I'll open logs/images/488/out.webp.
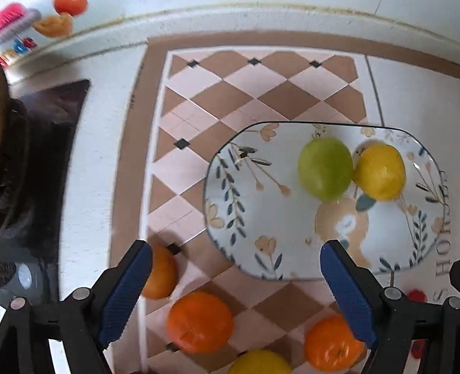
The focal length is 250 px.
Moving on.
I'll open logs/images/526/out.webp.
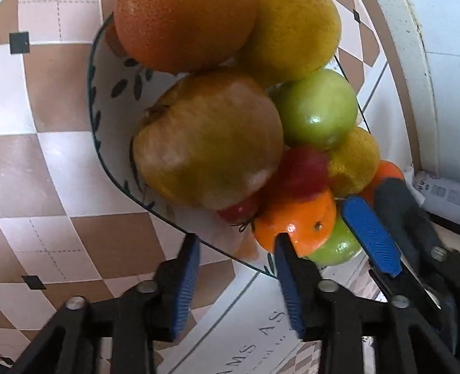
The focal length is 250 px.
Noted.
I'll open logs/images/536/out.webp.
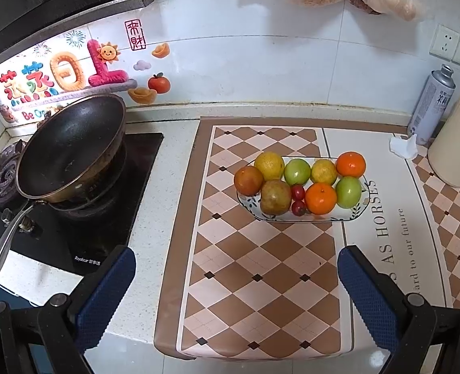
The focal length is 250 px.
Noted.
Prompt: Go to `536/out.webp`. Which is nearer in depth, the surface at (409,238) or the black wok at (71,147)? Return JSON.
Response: {"result": "surface at (409,238)"}

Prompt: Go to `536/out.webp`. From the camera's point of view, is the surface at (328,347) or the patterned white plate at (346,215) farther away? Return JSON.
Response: {"result": "patterned white plate at (346,215)"}

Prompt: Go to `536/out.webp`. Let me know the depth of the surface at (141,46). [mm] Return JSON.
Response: {"result_mm": 498}

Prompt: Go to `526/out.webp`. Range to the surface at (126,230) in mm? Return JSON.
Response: {"result_mm": 140}

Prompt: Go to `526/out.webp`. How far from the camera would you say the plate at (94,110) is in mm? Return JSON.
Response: {"result_mm": 110}

